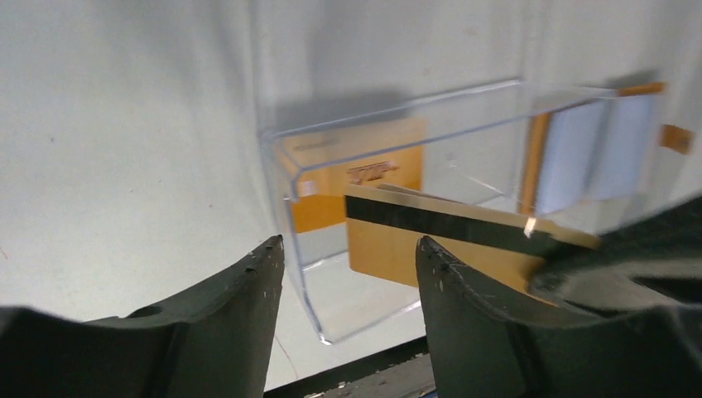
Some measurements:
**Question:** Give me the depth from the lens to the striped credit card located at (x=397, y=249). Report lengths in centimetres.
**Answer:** Looks like 16.4 cm.

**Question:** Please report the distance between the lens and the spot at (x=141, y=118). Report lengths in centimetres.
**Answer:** It's 15.9 cm away.

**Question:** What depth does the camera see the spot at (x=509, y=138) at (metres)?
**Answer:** The depth is 0.269 m.

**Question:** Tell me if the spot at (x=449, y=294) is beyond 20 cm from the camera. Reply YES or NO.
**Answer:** NO

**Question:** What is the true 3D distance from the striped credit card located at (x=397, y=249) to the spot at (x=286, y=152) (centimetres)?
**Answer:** It's about 8.1 cm.

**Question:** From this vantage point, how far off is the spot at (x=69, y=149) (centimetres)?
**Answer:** Maybe 15.2 cm.

